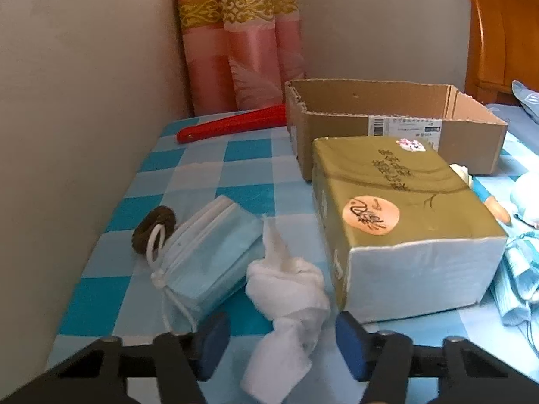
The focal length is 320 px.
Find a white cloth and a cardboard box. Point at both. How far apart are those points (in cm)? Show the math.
White cloth: at (286, 290), depth ≈ 16.6 cm
Cardboard box: at (412, 243), depth ≈ 14.7 cm
Gap across the image ≈ 6.6 cm
Depth gap = 16.6 − 14.7 = 1.9 cm
Distance = √(gap across the image² + depth gap²) = √(6.6² + 1.9²) = 6.9 cm
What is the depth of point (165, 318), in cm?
18.4
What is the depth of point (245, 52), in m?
0.482
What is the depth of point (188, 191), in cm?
31.0
